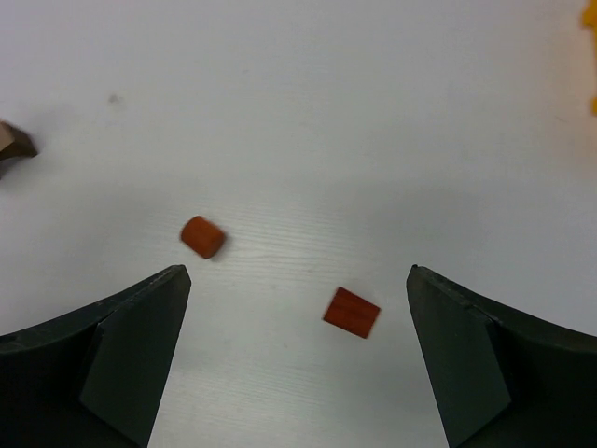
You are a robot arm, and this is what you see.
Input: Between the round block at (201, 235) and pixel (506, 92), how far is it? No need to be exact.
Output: 307 mm
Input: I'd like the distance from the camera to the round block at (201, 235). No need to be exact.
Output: 318 mm
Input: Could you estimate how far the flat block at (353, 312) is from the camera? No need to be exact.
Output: 297 mm
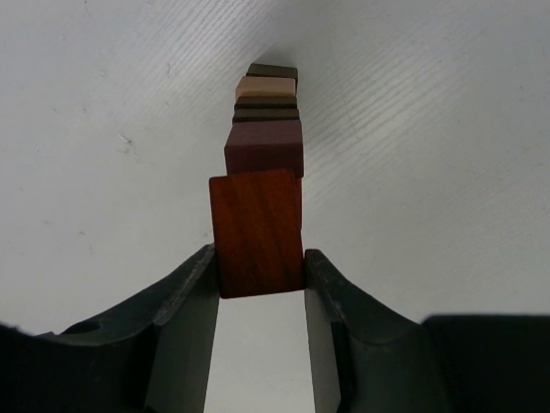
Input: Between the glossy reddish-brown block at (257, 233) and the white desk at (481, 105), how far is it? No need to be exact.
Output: 195 mm
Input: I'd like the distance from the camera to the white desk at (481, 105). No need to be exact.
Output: 250 mm
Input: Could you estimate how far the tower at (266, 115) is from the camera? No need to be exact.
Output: 172 mm
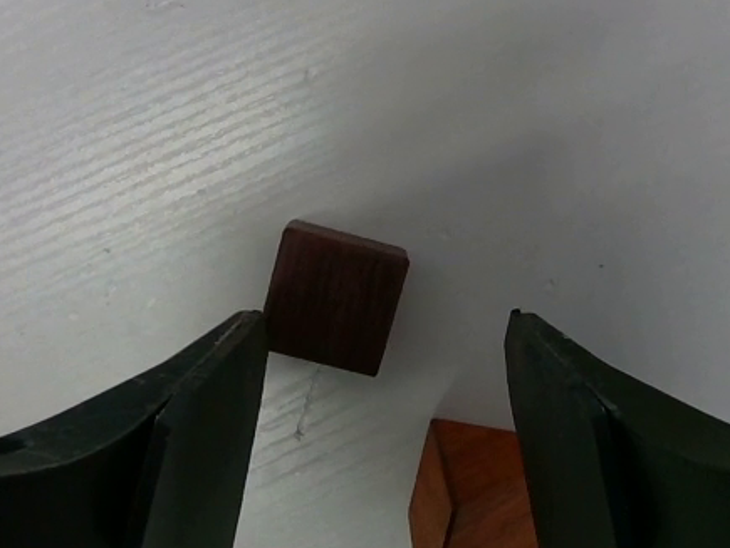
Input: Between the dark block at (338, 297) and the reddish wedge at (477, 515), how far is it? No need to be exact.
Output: 56 mm
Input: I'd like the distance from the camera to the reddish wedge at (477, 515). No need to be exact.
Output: 144 mm
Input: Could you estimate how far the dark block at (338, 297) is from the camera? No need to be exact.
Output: 152 mm
